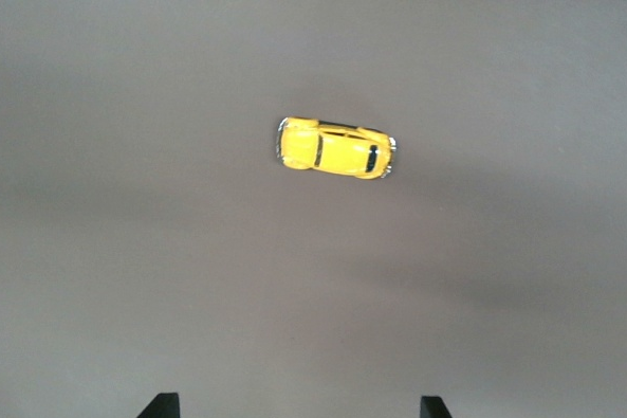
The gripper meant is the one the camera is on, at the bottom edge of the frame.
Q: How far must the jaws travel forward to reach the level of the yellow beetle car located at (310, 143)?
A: approximately 23.1 centimeters
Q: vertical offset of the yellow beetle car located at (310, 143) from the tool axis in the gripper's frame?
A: up 13.7 centimeters
